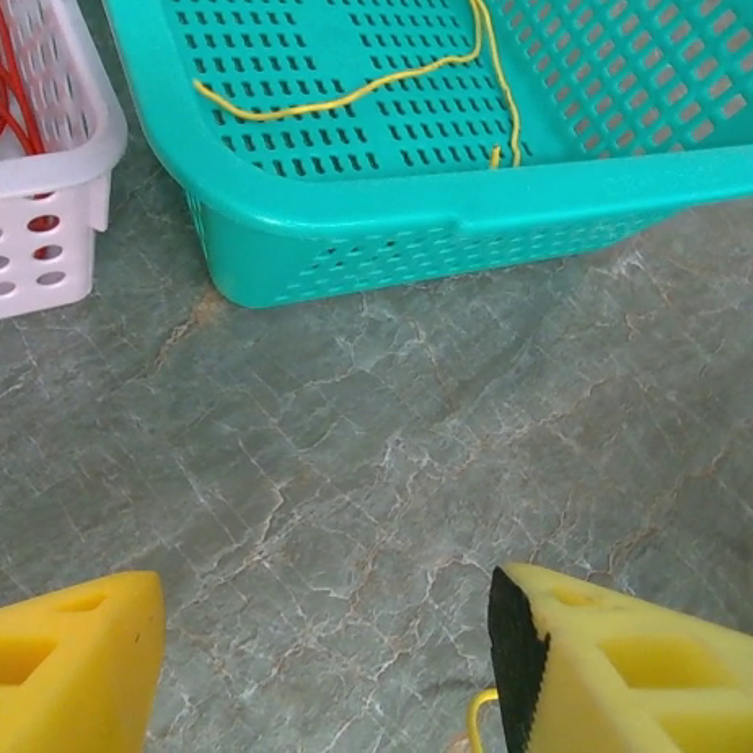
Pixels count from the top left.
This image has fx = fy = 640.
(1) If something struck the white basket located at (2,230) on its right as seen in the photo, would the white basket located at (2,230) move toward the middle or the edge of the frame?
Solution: the edge
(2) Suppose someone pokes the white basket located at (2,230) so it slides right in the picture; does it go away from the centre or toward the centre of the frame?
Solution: toward the centre
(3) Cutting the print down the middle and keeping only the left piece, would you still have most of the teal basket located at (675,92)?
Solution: no
